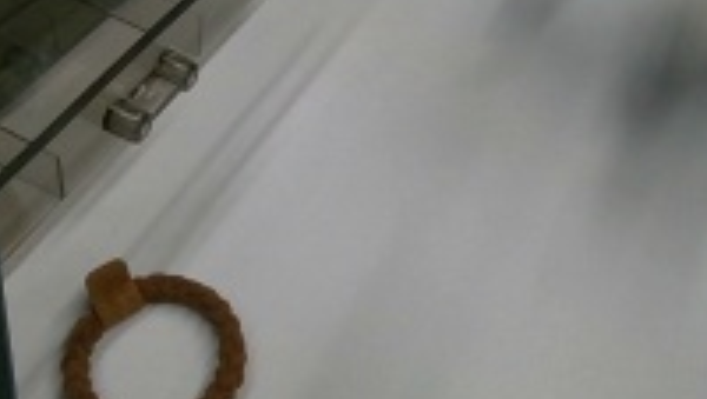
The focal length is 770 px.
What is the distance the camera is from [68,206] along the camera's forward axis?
248 millimetres

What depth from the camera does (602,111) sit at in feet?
1.058

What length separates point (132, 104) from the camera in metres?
0.213

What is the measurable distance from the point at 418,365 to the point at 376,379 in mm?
14

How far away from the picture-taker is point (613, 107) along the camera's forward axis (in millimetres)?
325

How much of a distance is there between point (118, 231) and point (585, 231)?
0.163 meters

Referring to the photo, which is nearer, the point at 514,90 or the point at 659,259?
the point at 659,259

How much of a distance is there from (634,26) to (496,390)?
0.206 meters

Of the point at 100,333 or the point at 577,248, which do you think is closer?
the point at 100,333

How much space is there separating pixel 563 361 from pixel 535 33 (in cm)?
16.3

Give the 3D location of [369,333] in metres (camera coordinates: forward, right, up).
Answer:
(0.239, 0.005, -0.042)

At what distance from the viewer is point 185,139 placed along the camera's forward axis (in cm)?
27.5

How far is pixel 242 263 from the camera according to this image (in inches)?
9.71

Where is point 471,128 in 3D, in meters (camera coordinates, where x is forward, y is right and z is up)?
(0.303, 0.046, 0.027)

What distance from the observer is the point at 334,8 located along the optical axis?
0.336m

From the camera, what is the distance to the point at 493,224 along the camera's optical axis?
0.275m

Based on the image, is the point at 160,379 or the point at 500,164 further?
the point at 500,164

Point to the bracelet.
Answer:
(153, 361)
